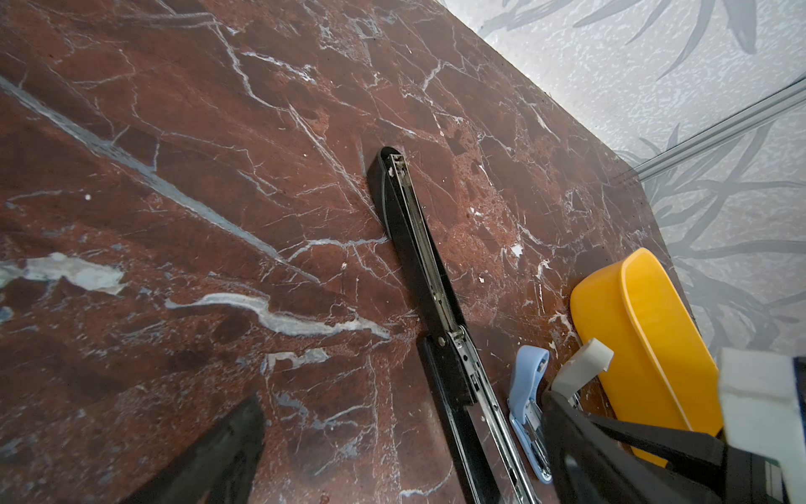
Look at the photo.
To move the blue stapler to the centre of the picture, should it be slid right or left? left
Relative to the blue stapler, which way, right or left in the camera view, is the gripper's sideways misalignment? left
